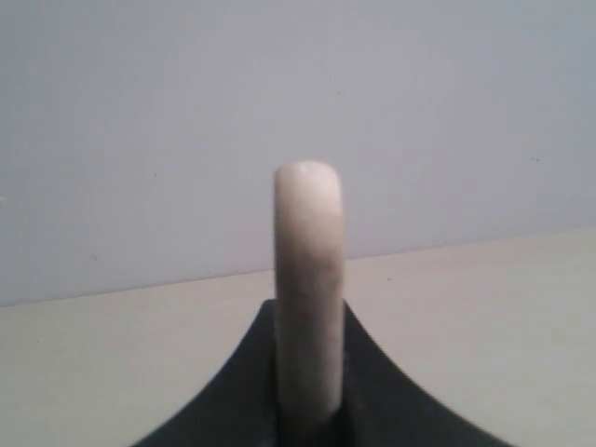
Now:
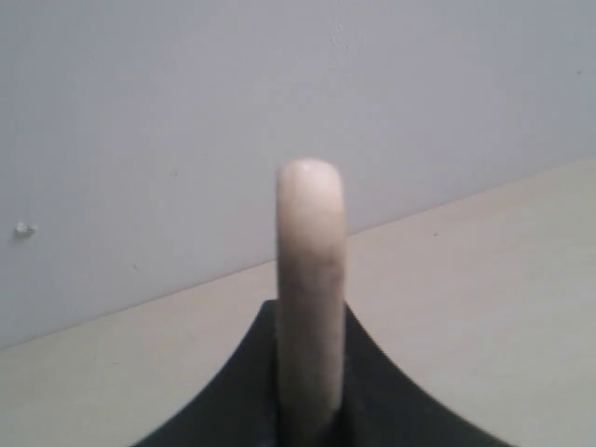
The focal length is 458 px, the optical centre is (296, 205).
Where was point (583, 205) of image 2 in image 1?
[527, 272]
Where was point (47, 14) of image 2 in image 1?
out of view
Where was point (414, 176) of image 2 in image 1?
[383, 216]
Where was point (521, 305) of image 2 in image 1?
[457, 354]
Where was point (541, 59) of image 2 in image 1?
[513, 134]
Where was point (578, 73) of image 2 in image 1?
[543, 152]
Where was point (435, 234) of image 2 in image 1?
[392, 273]
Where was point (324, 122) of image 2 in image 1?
[310, 150]
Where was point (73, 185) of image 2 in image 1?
[53, 162]
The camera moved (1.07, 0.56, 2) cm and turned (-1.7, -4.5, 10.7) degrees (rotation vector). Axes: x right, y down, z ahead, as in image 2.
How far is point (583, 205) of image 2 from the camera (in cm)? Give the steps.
In image 1: (527, 272)
Lens distortion: small
Without the rotation = (527, 272) rotated by (1.7, 4.5, -10.7) degrees = (581, 212)
Shift in y = 212 - 205 = 7 px, too small to triangulate
Depth ≈ 37.3 cm
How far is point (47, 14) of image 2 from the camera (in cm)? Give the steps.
In image 1: out of view, so can't triangulate
Depth ≈ 39.1 cm
